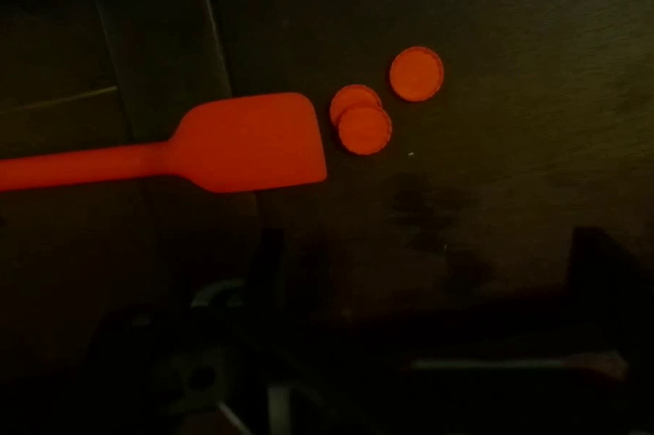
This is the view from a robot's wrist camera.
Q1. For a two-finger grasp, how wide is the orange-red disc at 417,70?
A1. 0.03 m

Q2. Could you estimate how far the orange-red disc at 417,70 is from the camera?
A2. 0.31 m

